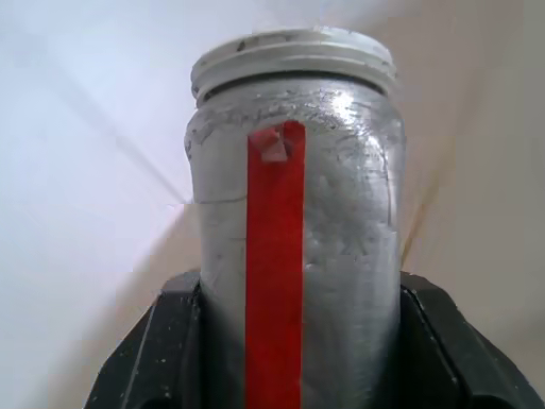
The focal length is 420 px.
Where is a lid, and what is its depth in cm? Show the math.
Pixel: (342, 52)
Opposite edges: (193, 69), (391, 59)
Size in pixels = √((391 − 193)² + (69 − 59)²) = 198 px
Physical size ≈ 3.5 cm
Depth = focal length × physical size / size in pixels = 420 × 3.5 / 198 = 7.4 cm
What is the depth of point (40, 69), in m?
0.512
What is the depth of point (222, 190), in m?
0.070
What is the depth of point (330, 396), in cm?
6.8
